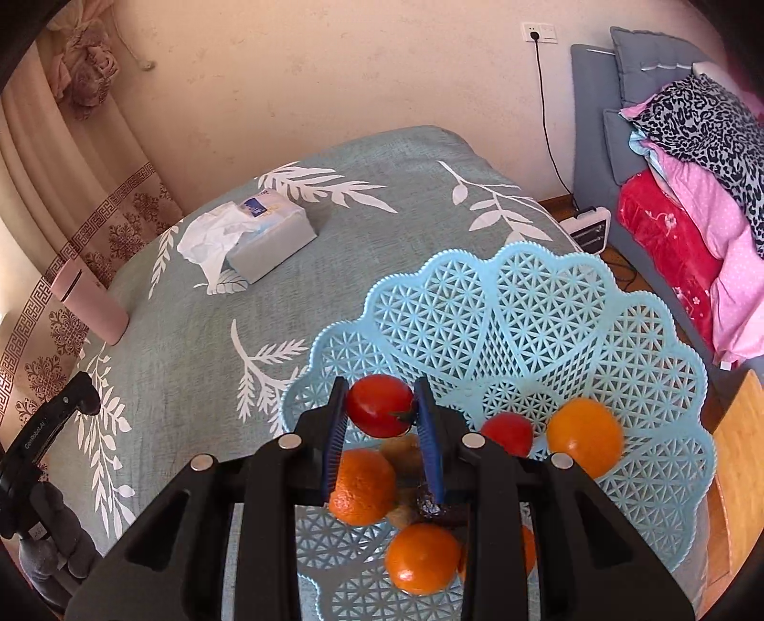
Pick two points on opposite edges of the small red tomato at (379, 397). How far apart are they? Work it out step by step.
True size ≈ 2.4 cm
Edge pixels: (375, 437), (382, 374)
Apparent size = √((382 − 375)² + (437 − 374)²) = 63 px
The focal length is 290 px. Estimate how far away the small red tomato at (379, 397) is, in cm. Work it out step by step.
Distance from the camera = focal length × true size / apparent size = 290 × 2.4 / 63 = 11.0 cm
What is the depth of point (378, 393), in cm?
10.5
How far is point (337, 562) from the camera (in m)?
0.10
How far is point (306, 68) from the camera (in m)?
0.68
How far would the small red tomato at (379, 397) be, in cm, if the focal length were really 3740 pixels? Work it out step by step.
Distance from the camera = focal length × true size / apparent size = 3740 × 2.4 / 63 = 142.5 cm
